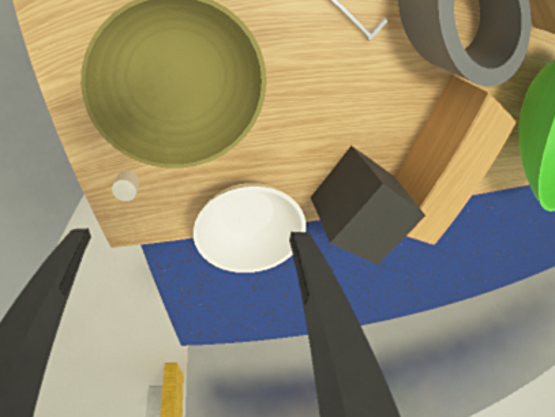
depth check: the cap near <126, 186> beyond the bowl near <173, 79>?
Yes
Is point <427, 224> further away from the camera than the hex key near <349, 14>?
Yes
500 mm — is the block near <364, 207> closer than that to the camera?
Yes
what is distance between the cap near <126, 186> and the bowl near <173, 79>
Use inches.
Estimated: 3.5 in.
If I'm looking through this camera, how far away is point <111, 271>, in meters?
The depth is 1.151 m.
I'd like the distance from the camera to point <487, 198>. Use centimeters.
Approximately 32.0 cm.
